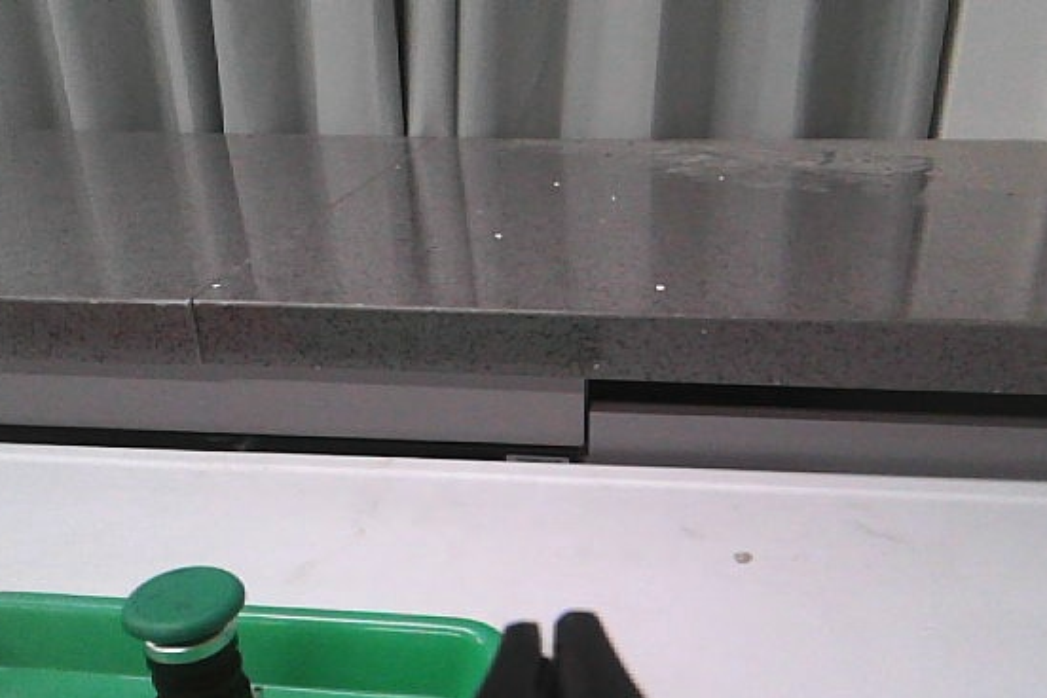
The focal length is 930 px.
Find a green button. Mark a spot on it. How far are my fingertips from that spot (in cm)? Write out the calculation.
Where the fingertips would meet: pixel (566, 689), depth ≈ 11.7 cm
Green button: pixel (183, 606), depth ≈ 30.6 cm
Forward = object depth - fingertip depth = 30.6 - 11.7 = 18.9 cm
Right of the fingertips ≈ -12.0 cm
Down from the fingertips ≈ 2.4 cm
Distance = √(forward² + right² + down²) = √(18.9² + (-12.0)² + 2.4²) = 22.5 cm
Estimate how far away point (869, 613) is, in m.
0.430
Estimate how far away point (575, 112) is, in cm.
107.5
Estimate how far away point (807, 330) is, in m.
0.499
